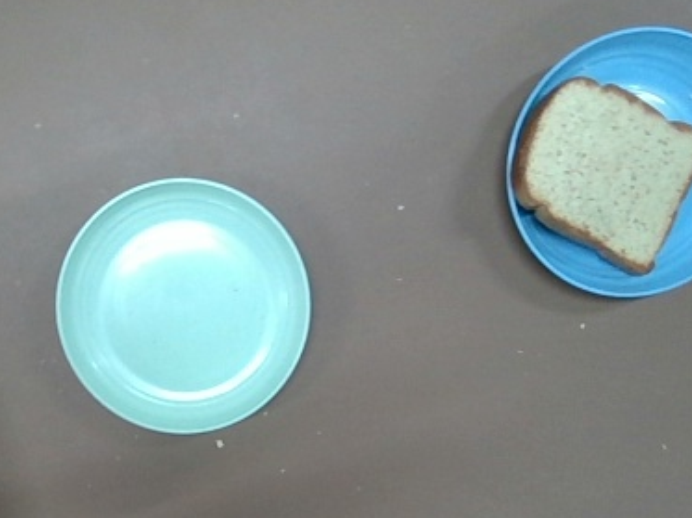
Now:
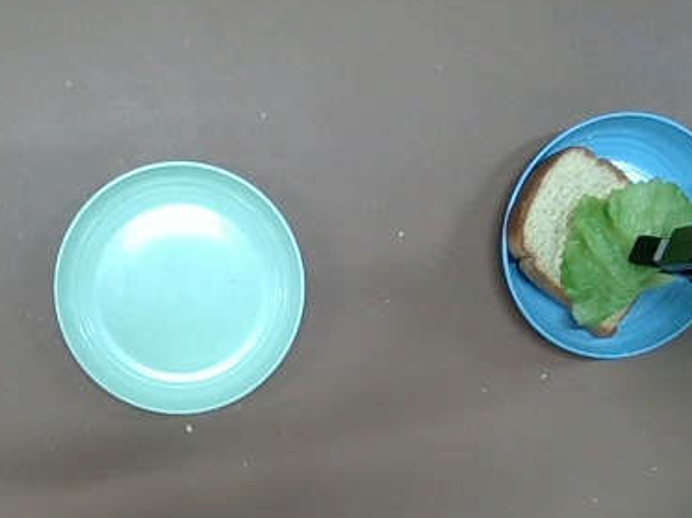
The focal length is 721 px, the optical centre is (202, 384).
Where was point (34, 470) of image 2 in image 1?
[75, 510]
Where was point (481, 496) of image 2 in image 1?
[537, 462]
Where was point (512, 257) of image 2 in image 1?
[524, 208]
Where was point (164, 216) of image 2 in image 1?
[154, 237]
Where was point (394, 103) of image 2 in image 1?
[368, 75]
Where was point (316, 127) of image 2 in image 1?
[291, 116]
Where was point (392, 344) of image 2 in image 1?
[412, 322]
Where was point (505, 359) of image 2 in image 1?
[537, 315]
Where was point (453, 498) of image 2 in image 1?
[508, 469]
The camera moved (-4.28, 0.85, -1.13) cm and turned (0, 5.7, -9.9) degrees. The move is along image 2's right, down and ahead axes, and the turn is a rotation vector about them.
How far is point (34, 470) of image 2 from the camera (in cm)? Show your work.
Match in image 1: (75, 510)
Lens distortion: small
With the camera's turn undone = (75, 510) rotated by (0, -5.7, 9.9) degrees = (-21, 482)
Parallax in x = -21 - 34 = -55 px
Pixels from centre = -21 - 202 = -223 px
Depth = (focal length * move right - pixels from centre * move ahead) / parallax = (721 * (-4.28) - (-223) * (-1.13)) / (-55) = (-3085.88 - 251.99) / (-55) = -3337.87 / (-55) = 60.7 cm
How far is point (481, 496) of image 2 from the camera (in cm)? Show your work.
Match in image 1: (537, 462)
Lens distortion: small
With the camera's turn undone = (537, 462) rotated by (0, -5.7, 9.9) degrees = (436, 507)
Parallax in x = 436 - 481 = -45 px
Pixels from centre = 436 - 202 = 234 px
Depth = (focal length * move right - pixels from centre * move ahead) / parallax = (721 * (-4.28) - 234 * (-1.13)) / (-45) = (-3085.88 - (-264.42)) / (-45) = -2821.46 / (-45) = 62.7 cm
